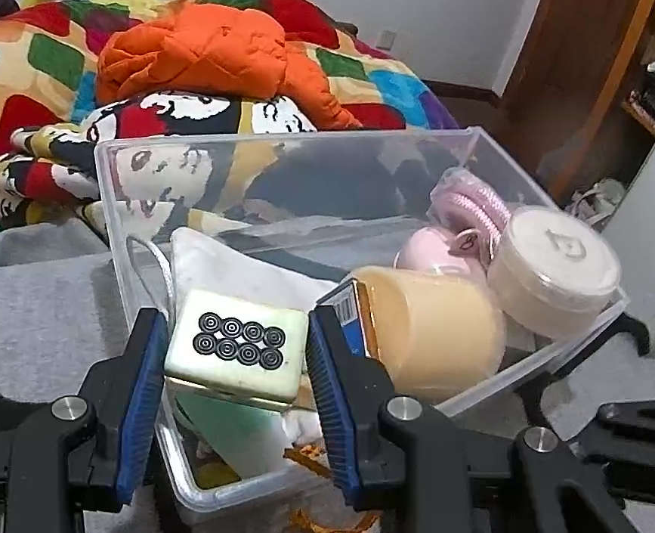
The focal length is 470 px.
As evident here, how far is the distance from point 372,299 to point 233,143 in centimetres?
10.2

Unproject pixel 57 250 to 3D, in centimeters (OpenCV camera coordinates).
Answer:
(-22.4, -0.8, 34.1)

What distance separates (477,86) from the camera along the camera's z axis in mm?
2450

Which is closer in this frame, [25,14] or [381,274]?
[381,274]

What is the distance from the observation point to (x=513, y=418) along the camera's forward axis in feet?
0.822

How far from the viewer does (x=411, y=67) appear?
2.174 m

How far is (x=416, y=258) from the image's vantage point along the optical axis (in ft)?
0.850

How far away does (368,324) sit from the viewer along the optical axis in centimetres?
18.1

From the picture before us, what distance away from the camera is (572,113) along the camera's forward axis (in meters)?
1.984

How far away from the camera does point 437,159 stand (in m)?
0.307

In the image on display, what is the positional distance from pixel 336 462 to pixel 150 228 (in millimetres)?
178

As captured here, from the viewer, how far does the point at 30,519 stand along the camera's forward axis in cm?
4.9

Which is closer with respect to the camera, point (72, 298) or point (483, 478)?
point (483, 478)

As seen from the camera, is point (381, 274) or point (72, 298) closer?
point (381, 274)

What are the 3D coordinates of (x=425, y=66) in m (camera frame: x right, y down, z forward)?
(0.541, -1.004, 2.208)

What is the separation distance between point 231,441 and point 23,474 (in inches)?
4.36

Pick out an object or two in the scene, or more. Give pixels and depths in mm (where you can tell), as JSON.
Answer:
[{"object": "white round jar", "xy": [560, 264], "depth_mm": 190}, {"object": "clear plastic box", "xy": [284, 143]}, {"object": "beige cylinder", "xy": [435, 328], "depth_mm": 179}, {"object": "orange jacket", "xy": [223, 56], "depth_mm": 393}, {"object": "white pouch", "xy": [231, 268], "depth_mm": 210}]

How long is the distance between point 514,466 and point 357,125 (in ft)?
1.735
